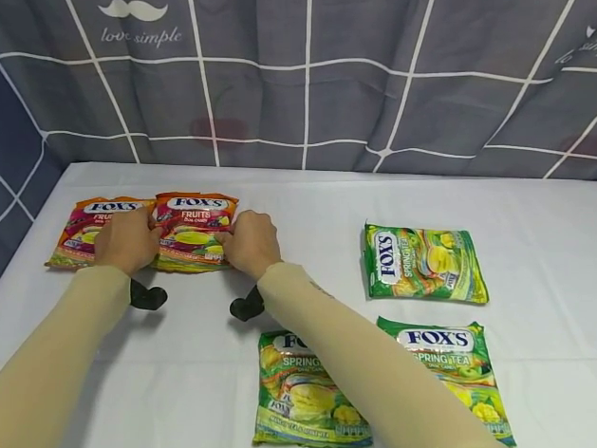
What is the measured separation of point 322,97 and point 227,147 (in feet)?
0.65

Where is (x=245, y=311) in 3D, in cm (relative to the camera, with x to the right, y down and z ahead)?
(-6.5, 11.9, 54.4)

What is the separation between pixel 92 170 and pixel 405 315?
603mm

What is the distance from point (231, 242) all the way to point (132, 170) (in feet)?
1.05

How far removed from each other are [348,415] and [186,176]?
496mm

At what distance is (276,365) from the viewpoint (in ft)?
1.77

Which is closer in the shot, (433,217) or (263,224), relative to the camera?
(263,224)

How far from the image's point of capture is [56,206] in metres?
0.72

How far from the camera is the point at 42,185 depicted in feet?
2.37

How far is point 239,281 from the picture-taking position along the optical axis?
646 mm

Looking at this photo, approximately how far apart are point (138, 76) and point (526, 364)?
68.8cm

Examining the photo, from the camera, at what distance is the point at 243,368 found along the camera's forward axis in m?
0.57

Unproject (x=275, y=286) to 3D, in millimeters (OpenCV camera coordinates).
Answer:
(-27, 79, 501)

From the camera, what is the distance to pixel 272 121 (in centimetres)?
69.8

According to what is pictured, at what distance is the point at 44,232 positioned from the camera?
68.1 cm

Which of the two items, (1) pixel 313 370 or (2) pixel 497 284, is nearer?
(1) pixel 313 370

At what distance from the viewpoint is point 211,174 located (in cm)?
78.1

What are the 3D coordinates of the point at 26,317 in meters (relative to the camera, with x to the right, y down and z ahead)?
(-0.377, 0.144, 0.600)

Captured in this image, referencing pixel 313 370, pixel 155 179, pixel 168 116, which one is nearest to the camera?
pixel 313 370

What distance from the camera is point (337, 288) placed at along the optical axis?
0.63 metres

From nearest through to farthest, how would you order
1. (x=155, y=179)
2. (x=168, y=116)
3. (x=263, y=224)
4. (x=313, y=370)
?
(x=313, y=370)
(x=263, y=224)
(x=168, y=116)
(x=155, y=179)

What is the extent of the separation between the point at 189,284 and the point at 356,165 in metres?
0.38

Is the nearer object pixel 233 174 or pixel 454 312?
pixel 454 312
